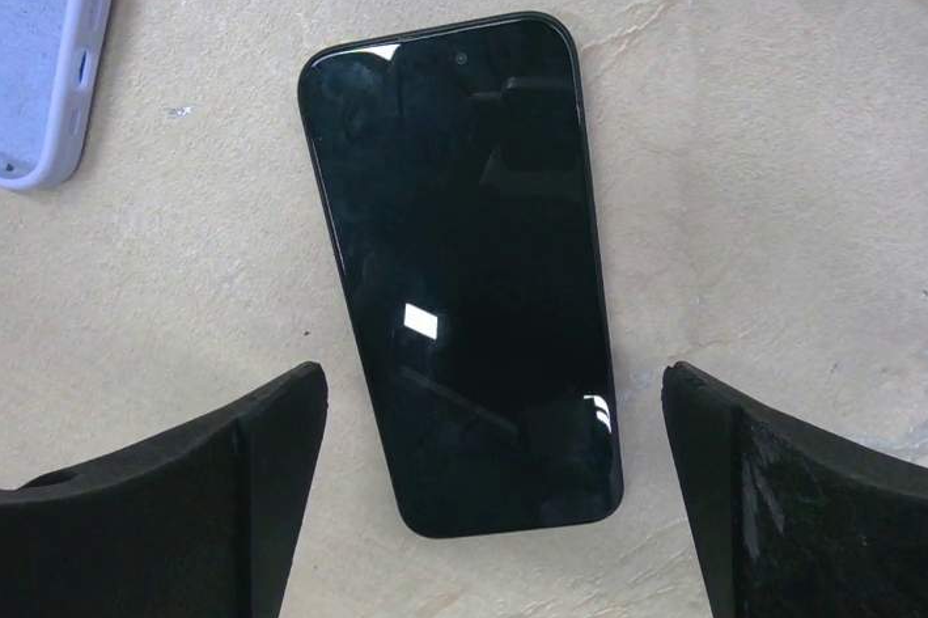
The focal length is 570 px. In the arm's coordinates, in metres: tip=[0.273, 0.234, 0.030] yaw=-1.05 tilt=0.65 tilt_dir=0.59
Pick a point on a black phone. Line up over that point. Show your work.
Black phone: at (465, 261)
Spot straight below the gripper: (497, 356)
Offset right in the image ≈ -0.008 m
Offset up in the image ≈ 0.028 m
Image right, in the arm's axes = (cos(yaw), sin(yaw)) = (cos(-1.05), sin(-1.05)) = (0.498, -0.867)
Image up, in the arm's axes = (-sin(yaw), cos(yaw)) = (0.867, 0.498)
Move = offset right * image right + offset up * image up = -0.008 * (0.498, -0.867) + 0.028 * (0.867, 0.498) = (0.020, 0.021) m
Target = tip + move = (0.273, 0.234) + (0.020, 0.021) = (0.293, 0.255) m
Distance to move = sqrt(0.020^2 + 0.021^2) = 0.029 m
Lined up before the move (within 0.02 m)? 0.029 >= 0.02, so no
